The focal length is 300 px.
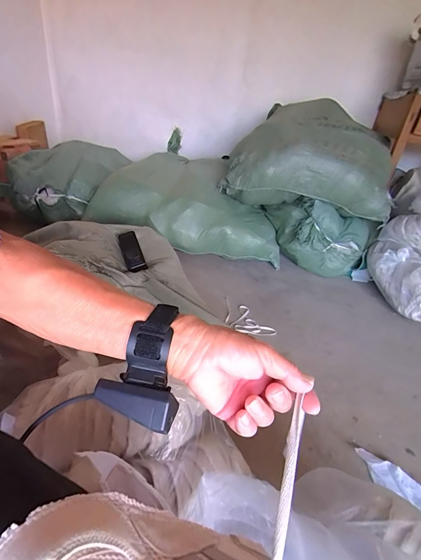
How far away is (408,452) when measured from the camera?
2.271 ft

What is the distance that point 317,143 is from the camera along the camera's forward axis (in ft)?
4.004

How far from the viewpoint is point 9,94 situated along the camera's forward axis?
6.613 feet

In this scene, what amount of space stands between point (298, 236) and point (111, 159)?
1.182m

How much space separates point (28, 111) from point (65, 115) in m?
0.241

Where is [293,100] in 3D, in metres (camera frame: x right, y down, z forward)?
(0.450, -0.970, 1.600)

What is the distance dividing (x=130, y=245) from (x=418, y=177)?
1318mm

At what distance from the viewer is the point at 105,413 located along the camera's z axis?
19.06 inches

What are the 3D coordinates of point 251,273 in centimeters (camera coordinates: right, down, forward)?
(19.1, -3.2, 136.5)

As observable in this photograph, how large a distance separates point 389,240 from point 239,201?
0.713m

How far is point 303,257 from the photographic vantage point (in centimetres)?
139.4

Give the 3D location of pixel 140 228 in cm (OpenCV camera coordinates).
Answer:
(-23.0, -16.9, 97.0)

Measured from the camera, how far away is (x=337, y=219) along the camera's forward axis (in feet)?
4.439

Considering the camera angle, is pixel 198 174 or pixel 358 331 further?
pixel 198 174

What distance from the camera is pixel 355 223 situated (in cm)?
136.6

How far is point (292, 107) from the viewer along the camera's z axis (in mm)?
1580

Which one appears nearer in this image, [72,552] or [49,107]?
[72,552]

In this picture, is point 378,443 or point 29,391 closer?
point 29,391

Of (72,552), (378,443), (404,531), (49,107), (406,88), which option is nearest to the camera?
(72,552)

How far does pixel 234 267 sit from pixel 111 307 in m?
1.128

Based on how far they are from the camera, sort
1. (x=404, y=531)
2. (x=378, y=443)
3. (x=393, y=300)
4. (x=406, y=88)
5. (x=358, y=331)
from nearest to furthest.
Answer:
1. (x=404, y=531)
2. (x=378, y=443)
3. (x=358, y=331)
4. (x=393, y=300)
5. (x=406, y=88)

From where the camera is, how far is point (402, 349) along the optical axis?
1017mm

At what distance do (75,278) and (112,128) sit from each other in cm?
225.8
